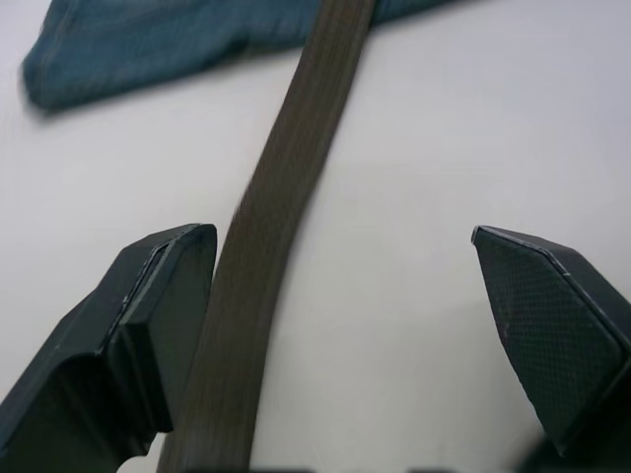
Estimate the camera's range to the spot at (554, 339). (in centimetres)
about 6.8 cm
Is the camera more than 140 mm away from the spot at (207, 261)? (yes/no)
no
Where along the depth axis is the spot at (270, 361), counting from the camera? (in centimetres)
about 13.4 cm
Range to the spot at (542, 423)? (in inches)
about 2.8 in
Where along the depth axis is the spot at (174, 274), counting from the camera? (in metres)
about 0.068 m
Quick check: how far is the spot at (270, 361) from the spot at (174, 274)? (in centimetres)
about 7.7 cm
